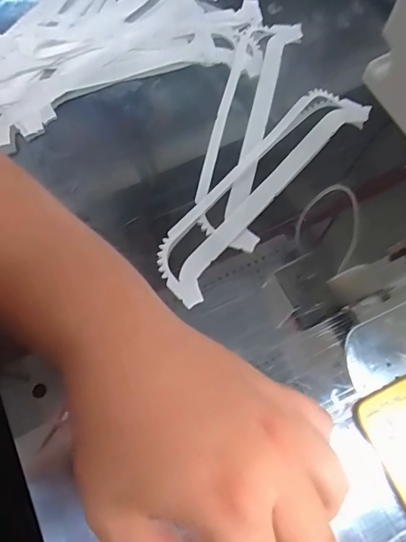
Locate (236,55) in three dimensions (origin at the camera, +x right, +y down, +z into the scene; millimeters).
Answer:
(26, -166, 312)

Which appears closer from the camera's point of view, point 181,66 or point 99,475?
point 99,475

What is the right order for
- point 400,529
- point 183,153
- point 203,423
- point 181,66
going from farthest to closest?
point 181,66 → point 183,153 → point 400,529 → point 203,423

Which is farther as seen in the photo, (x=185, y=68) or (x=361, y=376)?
(x=185, y=68)

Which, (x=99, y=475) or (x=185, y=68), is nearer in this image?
(x=99, y=475)

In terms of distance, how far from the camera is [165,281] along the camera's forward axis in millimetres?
264

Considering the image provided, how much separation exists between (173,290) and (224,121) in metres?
0.135

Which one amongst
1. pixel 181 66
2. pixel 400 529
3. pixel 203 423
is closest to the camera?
pixel 203 423

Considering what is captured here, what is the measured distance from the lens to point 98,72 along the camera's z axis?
312 millimetres

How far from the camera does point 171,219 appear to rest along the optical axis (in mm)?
274

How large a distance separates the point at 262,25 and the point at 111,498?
13.36 inches

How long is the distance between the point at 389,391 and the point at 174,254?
0.504 feet

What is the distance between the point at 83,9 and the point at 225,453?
1.128 feet

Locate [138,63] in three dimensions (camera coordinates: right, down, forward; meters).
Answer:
(-0.050, -0.161, 0.315)

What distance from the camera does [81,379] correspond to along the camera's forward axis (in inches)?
6.53

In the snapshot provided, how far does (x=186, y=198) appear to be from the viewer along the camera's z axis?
27.8 centimetres

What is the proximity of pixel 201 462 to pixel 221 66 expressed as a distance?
0.935 feet

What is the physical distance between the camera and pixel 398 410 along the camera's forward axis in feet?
0.763

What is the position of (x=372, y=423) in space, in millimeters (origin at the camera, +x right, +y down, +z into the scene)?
(97, 87, 232)

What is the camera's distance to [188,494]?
14.2 cm

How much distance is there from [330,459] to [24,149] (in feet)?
0.926

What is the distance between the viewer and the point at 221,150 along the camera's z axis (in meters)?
0.292

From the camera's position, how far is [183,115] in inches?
11.71
